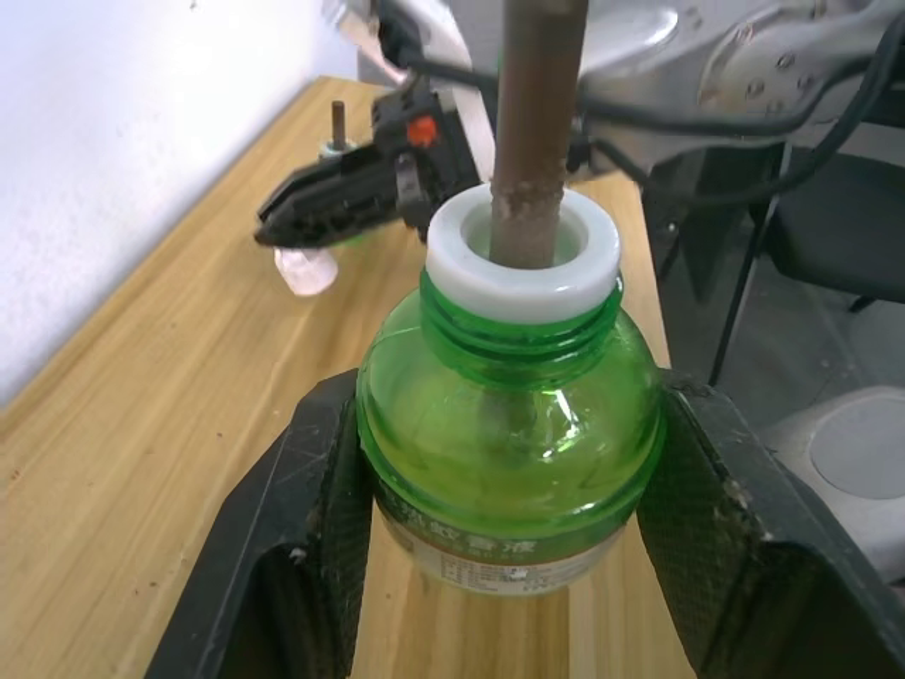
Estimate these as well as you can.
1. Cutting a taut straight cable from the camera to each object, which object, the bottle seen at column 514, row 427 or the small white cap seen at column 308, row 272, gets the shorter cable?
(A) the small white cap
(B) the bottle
B
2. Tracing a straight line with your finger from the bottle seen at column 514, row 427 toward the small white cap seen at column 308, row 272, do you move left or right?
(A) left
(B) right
A
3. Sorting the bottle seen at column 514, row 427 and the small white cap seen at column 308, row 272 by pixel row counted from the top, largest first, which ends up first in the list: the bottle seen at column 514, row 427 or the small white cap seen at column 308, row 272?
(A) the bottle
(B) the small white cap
A
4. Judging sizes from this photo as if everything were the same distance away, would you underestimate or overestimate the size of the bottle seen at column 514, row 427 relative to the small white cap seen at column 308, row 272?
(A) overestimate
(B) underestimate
A
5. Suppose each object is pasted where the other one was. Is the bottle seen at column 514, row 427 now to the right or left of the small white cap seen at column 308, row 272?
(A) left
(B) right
A
